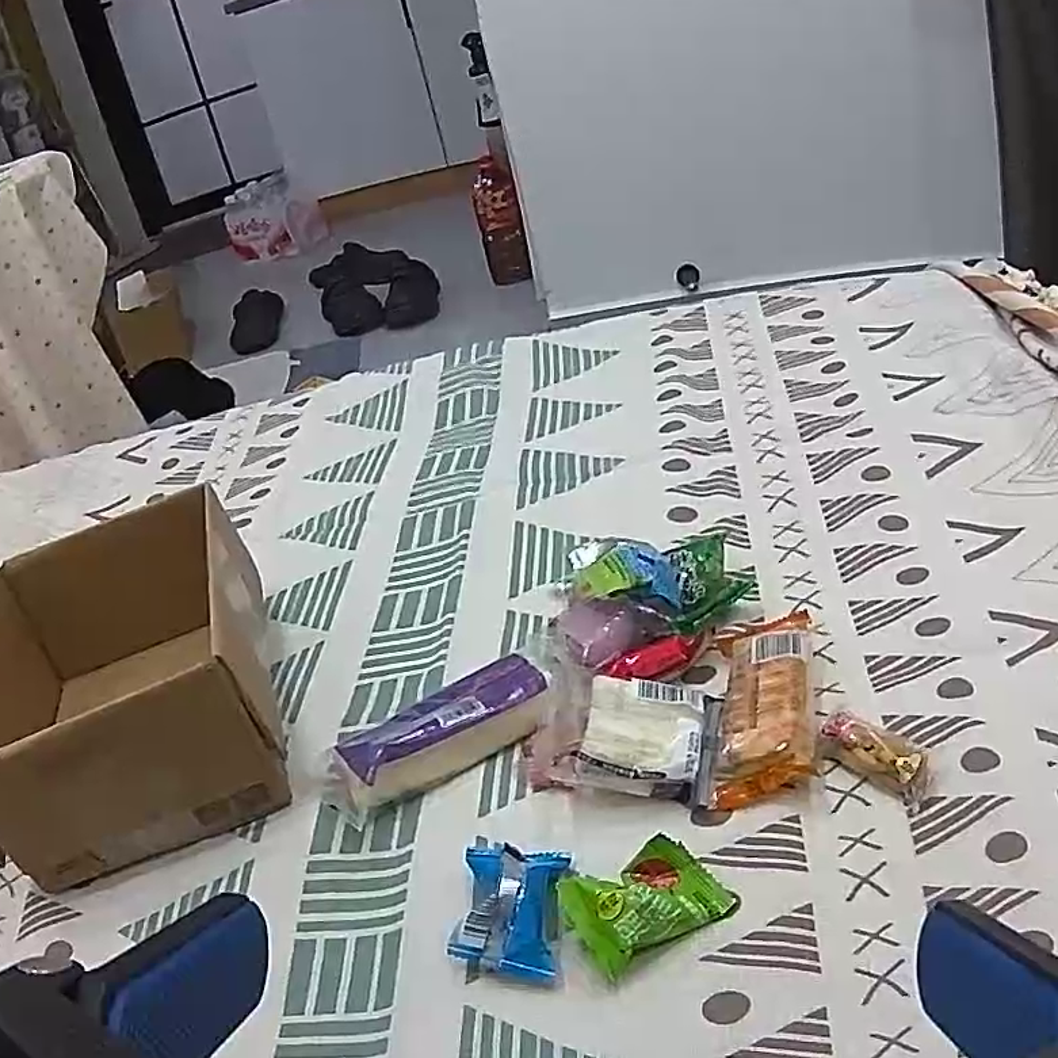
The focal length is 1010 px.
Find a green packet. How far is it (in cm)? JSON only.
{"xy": [664, 896], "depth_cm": 39.5}
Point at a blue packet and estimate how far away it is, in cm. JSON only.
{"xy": [505, 939], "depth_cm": 39.8}
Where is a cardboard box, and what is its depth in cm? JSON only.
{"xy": [114, 730], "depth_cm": 42.6}
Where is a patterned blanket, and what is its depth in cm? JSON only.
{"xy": [1009, 596], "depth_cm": 50.0}
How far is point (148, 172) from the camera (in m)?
3.092
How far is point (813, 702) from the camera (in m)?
0.454
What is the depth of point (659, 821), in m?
0.446
